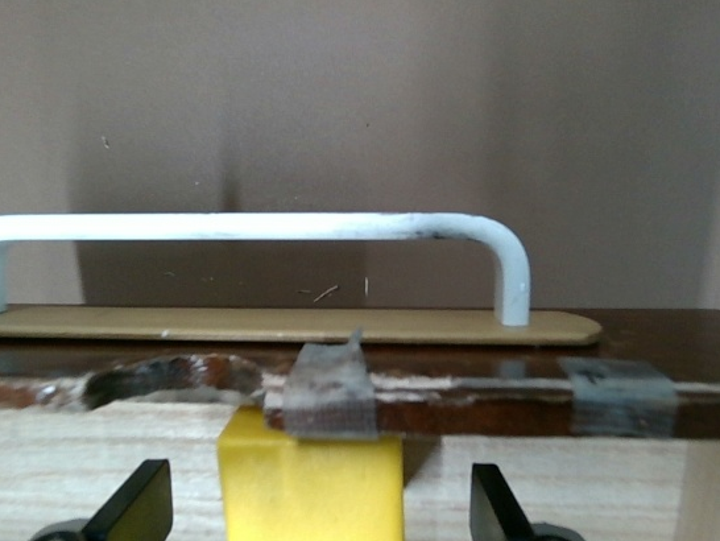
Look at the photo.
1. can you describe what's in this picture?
a white bar handle on a tan base sits on a worn dark brown ledge patched with tape, with a yellow block below and two black gripper fingers at the bottom edge.
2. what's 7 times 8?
7 times 8 is 56.
3. How far is the surface at [619, 346] away from the surface at [671, 156]?
approximately 7.5 inches
4. What's the distance to the white handle at [239, 227] from the camera position?
approximately 5.4 inches
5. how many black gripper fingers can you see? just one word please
two
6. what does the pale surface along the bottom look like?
it has a light wood-grain pattern with faint horizontal streaks.
7. How far off is the yellow block at [314, 521] from the white handle at [239, 227]?
approximately 3.2 inches
8. How far is the surface at [569, 251] beyond the surface at [619, 346] as seen from the camera?
approximately 6.1 inches
